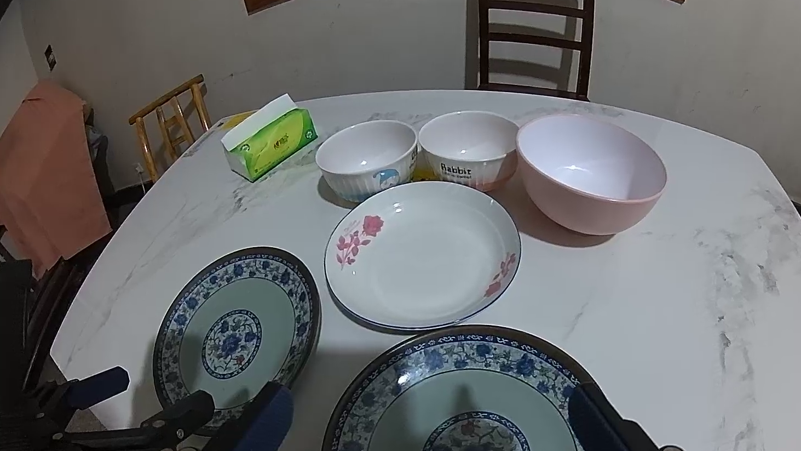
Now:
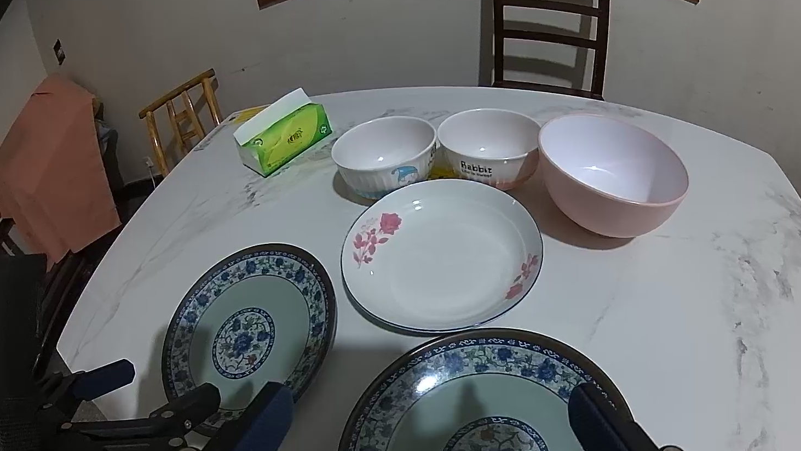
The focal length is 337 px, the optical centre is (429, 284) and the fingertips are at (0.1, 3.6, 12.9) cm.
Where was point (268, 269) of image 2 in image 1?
[254, 272]
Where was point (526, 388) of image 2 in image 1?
[505, 383]
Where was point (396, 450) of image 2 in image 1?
[378, 445]
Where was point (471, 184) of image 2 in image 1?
[451, 186]
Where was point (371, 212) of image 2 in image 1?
[354, 215]
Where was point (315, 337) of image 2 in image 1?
[300, 337]
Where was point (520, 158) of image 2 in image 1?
[499, 159]
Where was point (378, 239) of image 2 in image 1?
[361, 241]
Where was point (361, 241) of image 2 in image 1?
[344, 243]
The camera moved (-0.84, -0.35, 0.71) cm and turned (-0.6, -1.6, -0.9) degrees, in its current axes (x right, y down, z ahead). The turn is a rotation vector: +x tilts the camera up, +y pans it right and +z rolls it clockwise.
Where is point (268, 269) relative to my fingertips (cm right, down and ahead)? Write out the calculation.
Match in image 1: (254, 272)
Lens distortion: too large to triangulate
Depth ≈ 31.4 cm
Right of the camera ≈ -16.4 cm
Down from the camera ≈ -1.5 cm
From the fingertips = (right, down, depth) − fingertips = (-16.4, -1.5, 31.4) − (0.1, 3.6, 12.9) = (-16.5, -5.1, 18.5) cm
Between the fingers? no
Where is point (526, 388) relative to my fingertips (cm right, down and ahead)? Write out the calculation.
Match in image 1: (505, 383)
Lens distortion: too large to triangulate
Depth ≈ 22.0 cm
Right of the camera ≈ 6.8 cm
Down from the camera ≈ 7.2 cm
From the fingertips = (right, down, depth) − fingertips = (6.8, 7.2, 22.0) − (0.1, 3.6, 12.9) = (6.7, 3.6, 9.1) cm
Between the fingers? no
